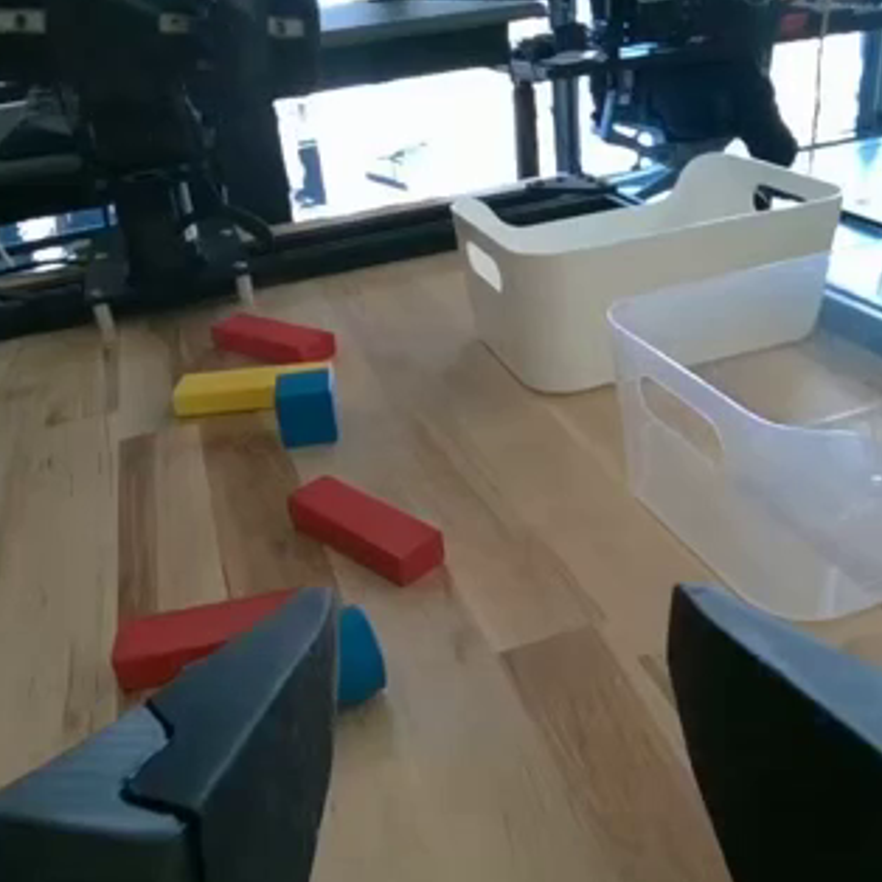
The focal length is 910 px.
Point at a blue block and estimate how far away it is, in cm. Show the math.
Pixel: (307, 389)
Endpoints: (301, 375), (311, 444)
Apparent size = sqrt((311 - 301)^2 + (444 - 375)^2) = 70 px
Real size ≈ 3.7 cm
Distance = focal length * real size / apparent size = 910 * 3.7 / 70 = 48.1 cm
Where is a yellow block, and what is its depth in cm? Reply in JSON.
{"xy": [226, 391], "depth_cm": 51.6}
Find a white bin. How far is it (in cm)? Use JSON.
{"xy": [832, 473], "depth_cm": 28.5}
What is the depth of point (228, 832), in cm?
6.5
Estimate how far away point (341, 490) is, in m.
0.407
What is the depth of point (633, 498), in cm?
40.4
